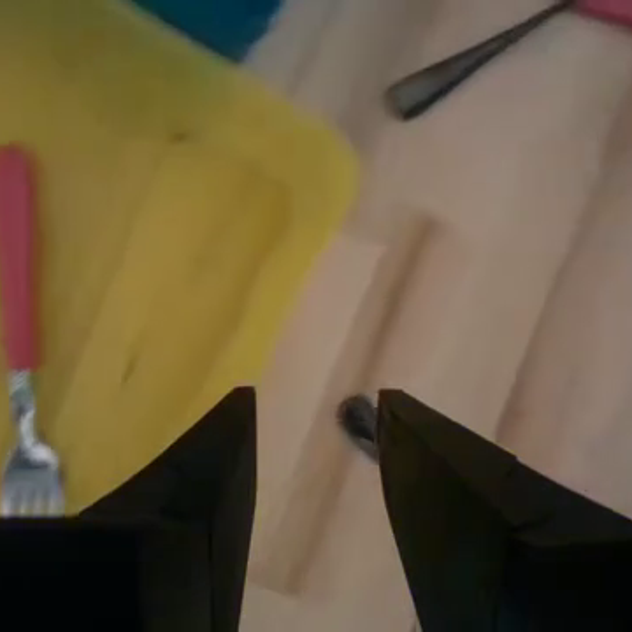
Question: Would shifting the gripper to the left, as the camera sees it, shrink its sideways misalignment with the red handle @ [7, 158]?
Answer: Yes

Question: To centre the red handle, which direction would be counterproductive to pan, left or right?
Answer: Right

